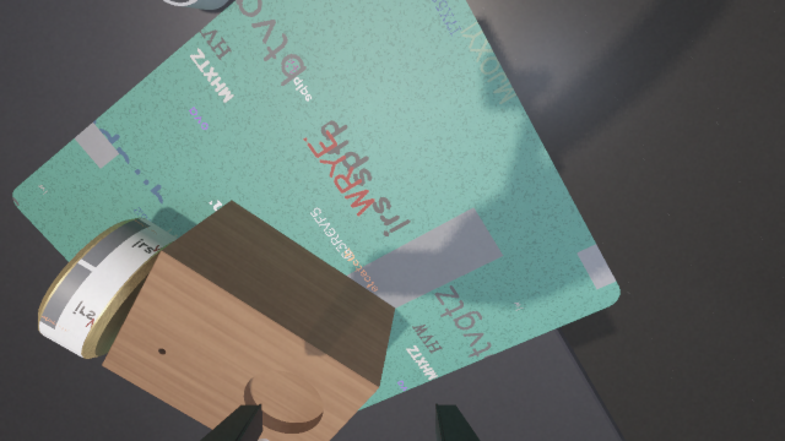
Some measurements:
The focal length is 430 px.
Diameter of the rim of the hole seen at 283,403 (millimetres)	47 millimeters
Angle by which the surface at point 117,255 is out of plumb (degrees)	26°
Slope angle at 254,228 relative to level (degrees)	90°
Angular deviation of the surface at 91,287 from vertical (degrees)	53°
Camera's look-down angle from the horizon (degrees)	67°
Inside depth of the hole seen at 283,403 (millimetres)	8 millimeters
